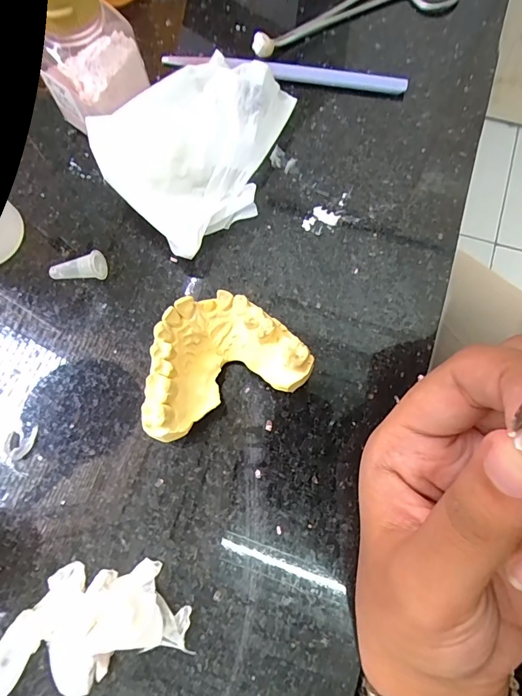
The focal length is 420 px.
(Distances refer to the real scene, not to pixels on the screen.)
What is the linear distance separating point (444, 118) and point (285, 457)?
20.0 centimetres

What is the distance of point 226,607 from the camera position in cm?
16.2

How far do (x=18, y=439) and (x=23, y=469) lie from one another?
13 millimetres

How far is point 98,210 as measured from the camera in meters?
0.22

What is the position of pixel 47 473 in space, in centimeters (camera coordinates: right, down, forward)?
(-9.1, 5.4, 18.0)

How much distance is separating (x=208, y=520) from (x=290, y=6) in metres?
0.30

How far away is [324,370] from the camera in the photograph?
190 millimetres

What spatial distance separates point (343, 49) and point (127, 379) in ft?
0.75

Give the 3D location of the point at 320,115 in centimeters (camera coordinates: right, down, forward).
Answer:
(3.3, -12.9, 23.4)

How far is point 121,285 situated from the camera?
206mm

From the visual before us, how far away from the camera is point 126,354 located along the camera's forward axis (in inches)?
7.68

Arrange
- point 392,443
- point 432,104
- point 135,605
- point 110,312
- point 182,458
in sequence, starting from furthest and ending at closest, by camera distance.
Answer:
1. point 432,104
2. point 110,312
3. point 182,458
4. point 135,605
5. point 392,443

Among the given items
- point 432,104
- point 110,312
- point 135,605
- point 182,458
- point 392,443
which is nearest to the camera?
point 392,443

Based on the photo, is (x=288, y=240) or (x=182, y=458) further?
(x=288, y=240)

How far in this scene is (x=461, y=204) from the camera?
0.698 feet

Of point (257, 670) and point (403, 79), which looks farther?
point (403, 79)

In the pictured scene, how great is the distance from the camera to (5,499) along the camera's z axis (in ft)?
0.58

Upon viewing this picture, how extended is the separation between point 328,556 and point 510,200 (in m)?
1.46

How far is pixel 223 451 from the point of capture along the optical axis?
0.592 feet

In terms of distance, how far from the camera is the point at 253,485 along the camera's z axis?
17.6 centimetres

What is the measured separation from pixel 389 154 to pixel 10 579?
262 millimetres

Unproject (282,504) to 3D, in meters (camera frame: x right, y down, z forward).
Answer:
(0.009, 0.064, 0.173)

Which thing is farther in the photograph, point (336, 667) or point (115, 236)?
point (115, 236)
